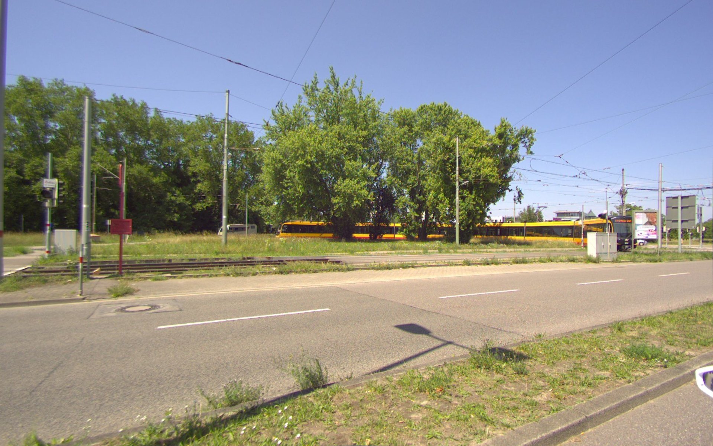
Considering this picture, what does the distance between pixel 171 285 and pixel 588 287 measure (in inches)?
447

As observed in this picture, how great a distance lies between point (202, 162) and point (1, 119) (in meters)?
26.8

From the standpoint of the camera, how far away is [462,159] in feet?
126

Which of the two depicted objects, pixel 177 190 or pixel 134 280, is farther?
pixel 177 190

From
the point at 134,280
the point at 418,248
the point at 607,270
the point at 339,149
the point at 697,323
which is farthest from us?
the point at 339,149

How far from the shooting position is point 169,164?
7878 cm

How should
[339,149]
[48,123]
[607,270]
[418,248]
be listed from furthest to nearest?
1. [48,123]
2. [339,149]
3. [418,248]
4. [607,270]

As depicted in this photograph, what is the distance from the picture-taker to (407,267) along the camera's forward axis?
591 inches

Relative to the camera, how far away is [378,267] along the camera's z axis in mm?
14658

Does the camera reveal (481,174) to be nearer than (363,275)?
No

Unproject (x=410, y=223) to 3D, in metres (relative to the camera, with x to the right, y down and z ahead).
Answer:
(6.49, -0.26, 46.03)

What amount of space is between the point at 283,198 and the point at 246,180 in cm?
2739

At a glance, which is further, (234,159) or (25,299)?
(234,159)

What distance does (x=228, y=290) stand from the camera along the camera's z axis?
954 cm

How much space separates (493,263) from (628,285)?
7002mm

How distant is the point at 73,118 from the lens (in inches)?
2190

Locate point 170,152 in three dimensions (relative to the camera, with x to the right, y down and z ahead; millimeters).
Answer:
(-35088, -12959, 67895)

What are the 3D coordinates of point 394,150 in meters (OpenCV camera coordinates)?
(4.92, -10.08, 51.01)

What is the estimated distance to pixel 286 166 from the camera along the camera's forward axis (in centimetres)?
4561

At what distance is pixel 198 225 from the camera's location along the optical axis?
75364mm

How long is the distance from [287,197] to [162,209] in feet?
104

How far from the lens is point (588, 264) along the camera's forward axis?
61.3 ft

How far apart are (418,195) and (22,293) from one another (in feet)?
133
